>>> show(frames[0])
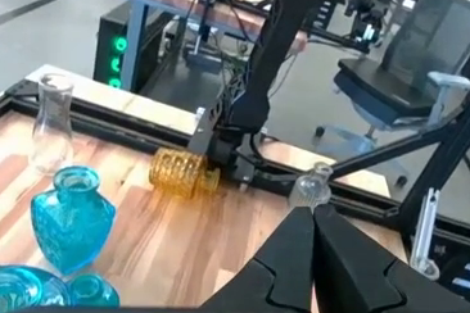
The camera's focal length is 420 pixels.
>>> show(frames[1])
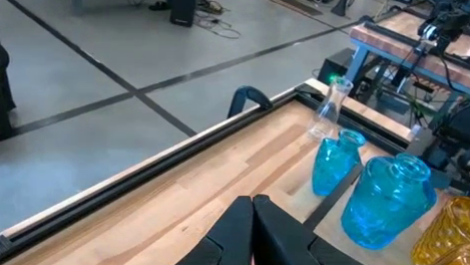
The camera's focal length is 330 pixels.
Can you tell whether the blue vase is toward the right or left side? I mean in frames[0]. left
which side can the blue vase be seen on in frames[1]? right
